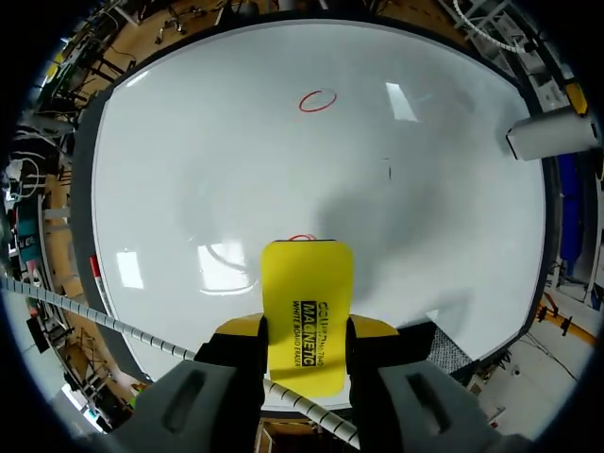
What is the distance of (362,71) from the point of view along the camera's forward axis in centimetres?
16.7

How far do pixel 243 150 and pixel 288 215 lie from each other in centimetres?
8.0

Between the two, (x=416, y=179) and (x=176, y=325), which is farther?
(x=176, y=325)

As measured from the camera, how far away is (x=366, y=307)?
0.198m

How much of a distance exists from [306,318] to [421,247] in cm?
15.8

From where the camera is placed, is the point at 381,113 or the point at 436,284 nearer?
the point at 381,113

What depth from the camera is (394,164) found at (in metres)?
0.180

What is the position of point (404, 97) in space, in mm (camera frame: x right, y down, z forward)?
(112, -153, 170)

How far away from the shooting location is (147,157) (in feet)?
0.586

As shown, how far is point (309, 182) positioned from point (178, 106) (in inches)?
7.64

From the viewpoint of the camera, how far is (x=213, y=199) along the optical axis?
0.186 meters

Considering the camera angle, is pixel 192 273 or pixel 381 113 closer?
pixel 381 113

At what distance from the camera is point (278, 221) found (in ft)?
0.616

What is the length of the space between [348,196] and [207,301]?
0.192 m

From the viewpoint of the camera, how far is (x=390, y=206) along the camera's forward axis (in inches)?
7.30

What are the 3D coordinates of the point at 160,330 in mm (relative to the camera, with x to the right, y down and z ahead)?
(-214, 146, 206)

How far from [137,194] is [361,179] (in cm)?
27.2

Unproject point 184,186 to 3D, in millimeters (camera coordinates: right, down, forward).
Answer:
(-133, -49, 184)

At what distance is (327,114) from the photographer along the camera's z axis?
17.5 centimetres

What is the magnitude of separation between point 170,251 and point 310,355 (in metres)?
0.194

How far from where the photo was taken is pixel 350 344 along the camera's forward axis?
0.085 m
